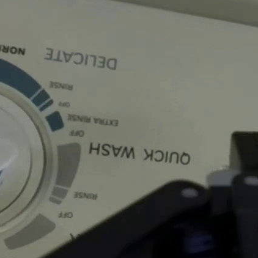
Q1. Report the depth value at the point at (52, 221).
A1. 20.7 cm

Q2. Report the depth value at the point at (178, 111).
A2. 21.1 cm

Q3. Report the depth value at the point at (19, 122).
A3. 20.1 cm

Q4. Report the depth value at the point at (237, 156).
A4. 14.9 cm

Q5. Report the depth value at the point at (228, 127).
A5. 21.4 cm

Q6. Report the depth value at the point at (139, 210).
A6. 11.2 cm

